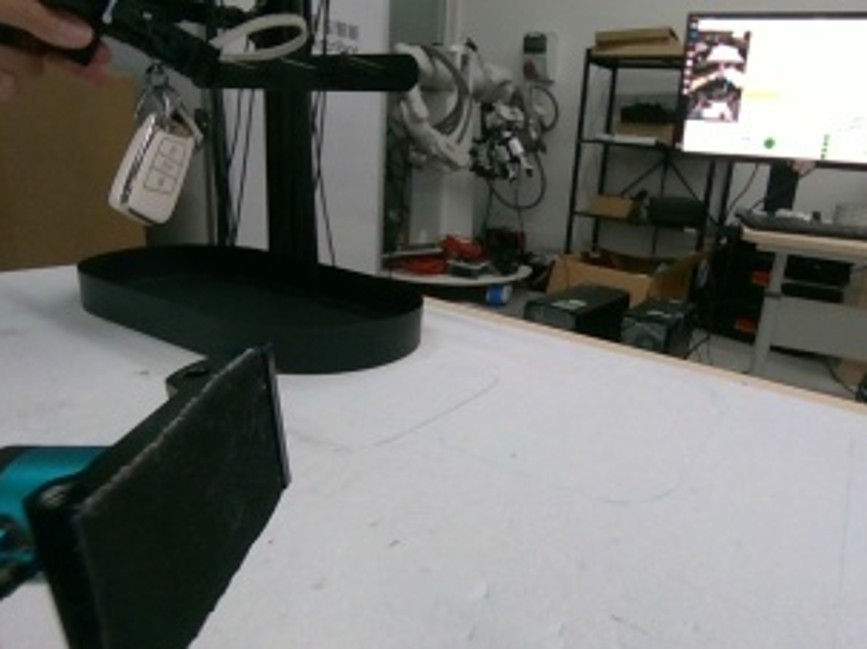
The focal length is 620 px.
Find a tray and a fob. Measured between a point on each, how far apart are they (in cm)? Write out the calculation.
Tray: at (250, 307), depth ≈ 50.3 cm
Fob: at (153, 164), depth ≈ 37.7 cm
Gap in the image plane ≈ 8.0 cm
Depth gap = 50.3 − 37.7 = 12.6 cm
Straight-line distance = √(gap in the image plane² + depth gap²) = √(8.0² + 12.6²) = 14.9 cm
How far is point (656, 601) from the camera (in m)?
0.21
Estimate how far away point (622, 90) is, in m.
3.17
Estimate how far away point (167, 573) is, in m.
0.06
